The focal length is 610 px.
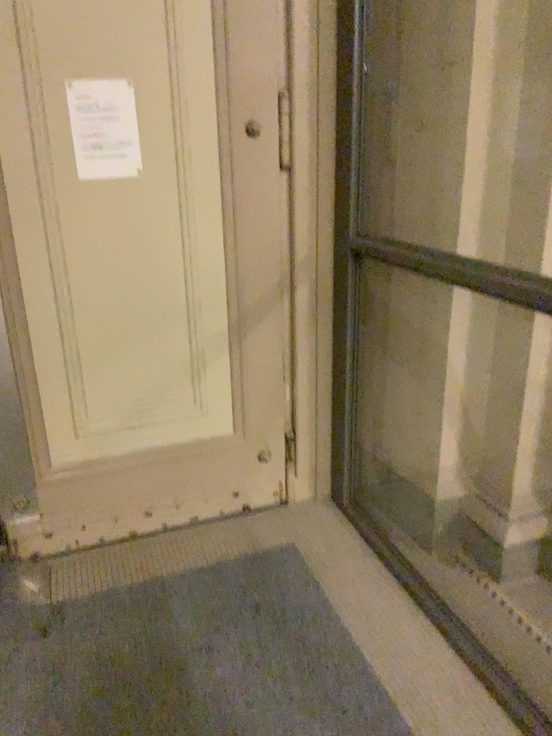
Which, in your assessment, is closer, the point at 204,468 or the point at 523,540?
the point at 523,540

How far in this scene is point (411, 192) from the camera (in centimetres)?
215

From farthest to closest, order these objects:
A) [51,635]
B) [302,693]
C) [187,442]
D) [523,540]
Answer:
[187,442]
[523,540]
[51,635]
[302,693]

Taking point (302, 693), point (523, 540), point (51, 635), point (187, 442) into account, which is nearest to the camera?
point (302, 693)

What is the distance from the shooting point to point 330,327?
7.99 ft

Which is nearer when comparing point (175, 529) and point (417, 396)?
point (417, 396)

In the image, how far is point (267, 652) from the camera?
6.14ft

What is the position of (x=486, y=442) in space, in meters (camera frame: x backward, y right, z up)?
(-2.23, 0.77, -0.30)

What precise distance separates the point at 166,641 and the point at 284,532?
0.70 m

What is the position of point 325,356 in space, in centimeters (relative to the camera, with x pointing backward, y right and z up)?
(-247, 20, 1)

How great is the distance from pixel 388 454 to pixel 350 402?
0.27m

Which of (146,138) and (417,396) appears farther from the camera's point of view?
(417,396)

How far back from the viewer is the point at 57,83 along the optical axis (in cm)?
190

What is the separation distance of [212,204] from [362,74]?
72cm

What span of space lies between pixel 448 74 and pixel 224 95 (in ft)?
2.39

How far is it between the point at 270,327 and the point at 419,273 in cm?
77

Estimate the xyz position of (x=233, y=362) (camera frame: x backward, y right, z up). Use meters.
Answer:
(-2.38, -0.16, -0.01)

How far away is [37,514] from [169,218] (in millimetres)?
1205

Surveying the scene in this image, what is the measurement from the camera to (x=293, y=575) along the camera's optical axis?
2.21m

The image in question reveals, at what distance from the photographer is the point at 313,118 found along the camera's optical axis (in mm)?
2180

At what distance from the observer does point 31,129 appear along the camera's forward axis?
1.91 m

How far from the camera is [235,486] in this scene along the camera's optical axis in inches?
100

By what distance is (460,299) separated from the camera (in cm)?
206
